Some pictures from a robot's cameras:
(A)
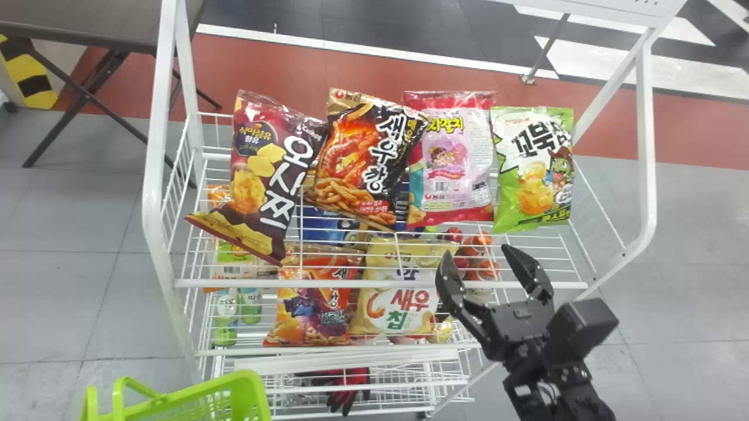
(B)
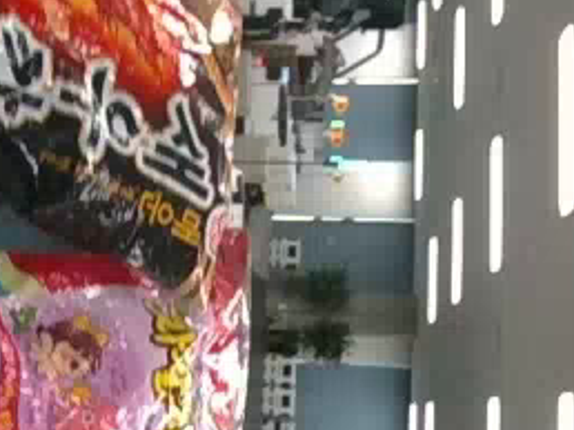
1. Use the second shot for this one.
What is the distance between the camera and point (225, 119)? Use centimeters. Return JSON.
{"answer_cm": 41.2}
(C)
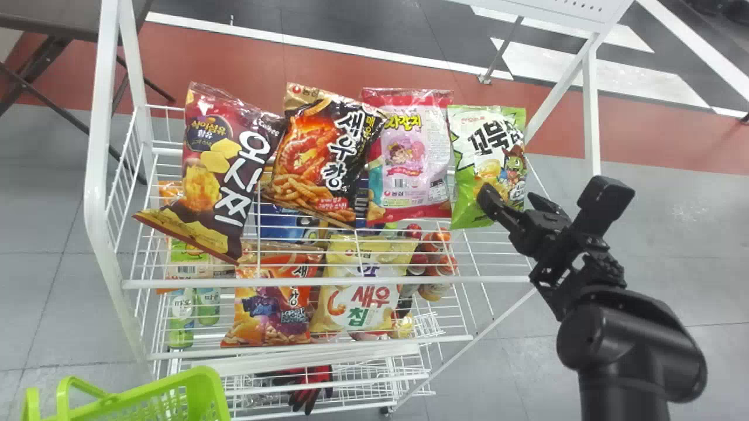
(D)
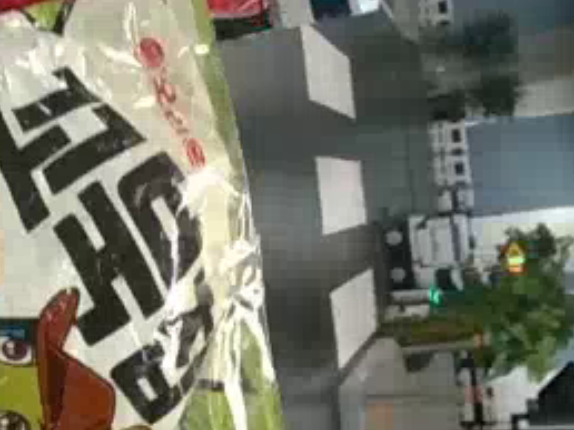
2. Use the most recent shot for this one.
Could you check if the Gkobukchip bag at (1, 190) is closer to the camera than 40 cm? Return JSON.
{"answer": true}
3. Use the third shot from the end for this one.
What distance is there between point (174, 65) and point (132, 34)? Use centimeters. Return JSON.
{"answer_cm": 2.3}
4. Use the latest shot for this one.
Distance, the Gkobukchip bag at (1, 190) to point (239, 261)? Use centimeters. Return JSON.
{"answer_cm": 9.4}
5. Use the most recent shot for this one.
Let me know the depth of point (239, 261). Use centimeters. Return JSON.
{"answer_cm": 30.0}
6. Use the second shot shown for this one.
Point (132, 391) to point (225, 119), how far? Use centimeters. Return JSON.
{"answer_cm": 13.3}
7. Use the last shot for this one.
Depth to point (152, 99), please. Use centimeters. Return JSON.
{"answer_cm": 27.4}
